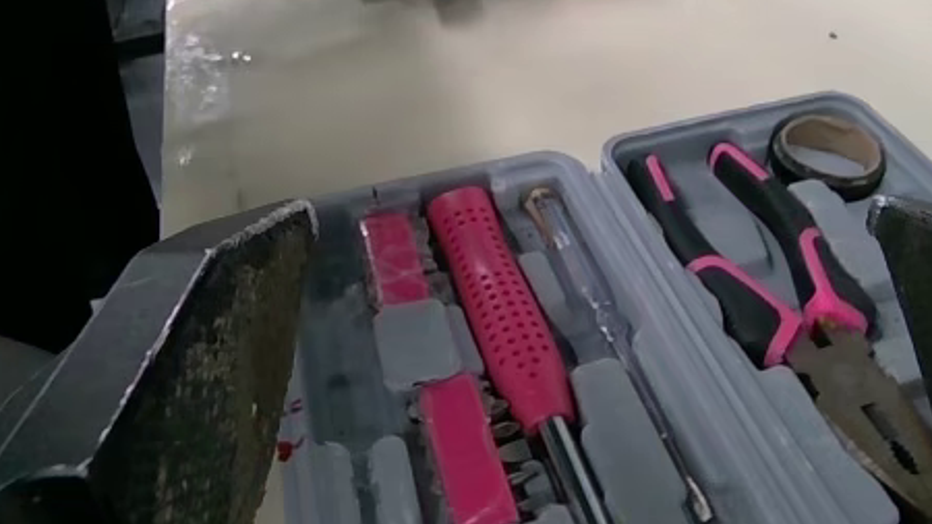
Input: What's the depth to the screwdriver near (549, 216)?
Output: ~0.289 m
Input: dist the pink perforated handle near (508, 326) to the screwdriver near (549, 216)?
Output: ~0.054 m
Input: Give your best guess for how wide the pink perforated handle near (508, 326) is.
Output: ~0.021 m
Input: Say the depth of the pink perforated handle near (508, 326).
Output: ~0.247 m
